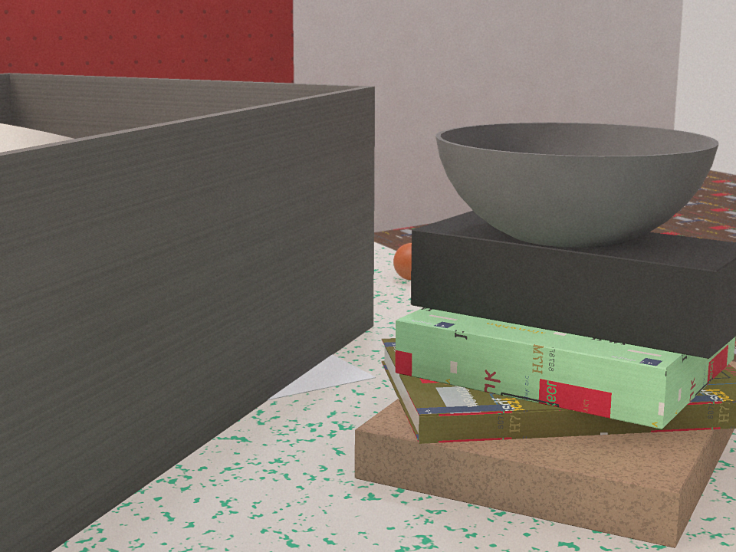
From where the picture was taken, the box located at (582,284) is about 69.0 centimeters away.
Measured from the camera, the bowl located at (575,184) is 64.4 centimeters away.
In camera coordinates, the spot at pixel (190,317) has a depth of 72.2 centimeters.
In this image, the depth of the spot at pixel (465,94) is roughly 483.0 centimeters.
